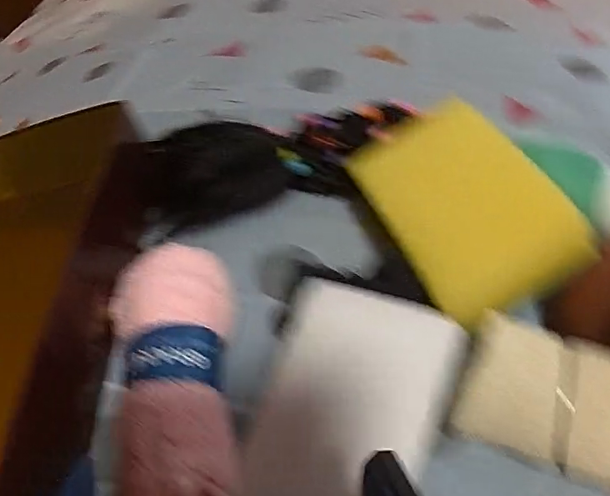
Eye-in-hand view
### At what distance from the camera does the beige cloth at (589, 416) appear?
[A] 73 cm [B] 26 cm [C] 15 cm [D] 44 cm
C

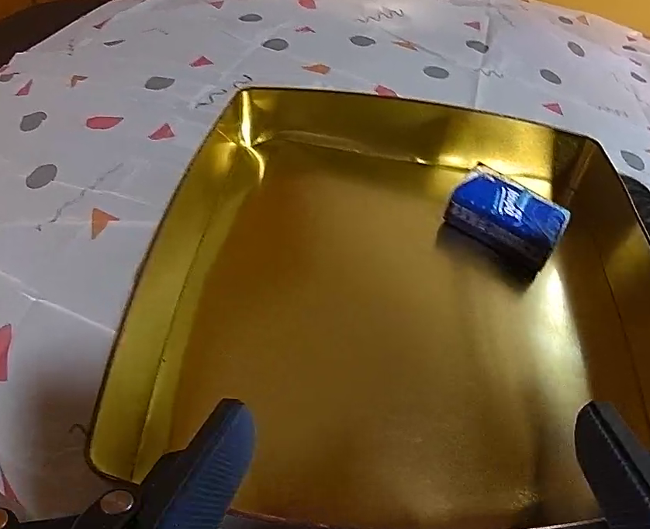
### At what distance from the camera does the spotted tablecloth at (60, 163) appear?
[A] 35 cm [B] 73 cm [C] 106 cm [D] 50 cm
A

